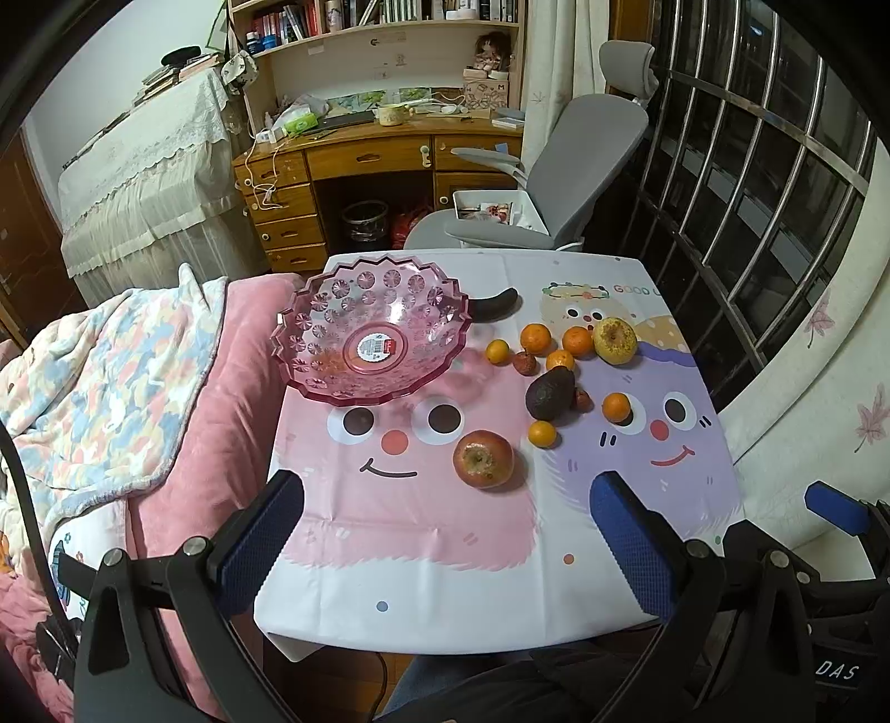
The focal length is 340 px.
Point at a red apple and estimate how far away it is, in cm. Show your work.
Pixel: (483, 459)
Edge pixels: (453, 459), (514, 459)
Apparent size = 514 − 453 = 61 px
Physical size ≈ 6.7 cm
Distance = focal length × physical size / apparent size = 340 × 6.7 / 61 = 37.3 cm
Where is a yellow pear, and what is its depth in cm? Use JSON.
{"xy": [613, 341], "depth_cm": 45.4}
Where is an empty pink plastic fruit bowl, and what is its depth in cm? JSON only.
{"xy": [372, 333], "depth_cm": 52.6}
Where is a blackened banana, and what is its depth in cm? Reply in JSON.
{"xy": [495, 302], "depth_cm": 52.5}
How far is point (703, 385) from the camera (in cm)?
45.6
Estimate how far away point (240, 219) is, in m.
1.280
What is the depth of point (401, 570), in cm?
33.5
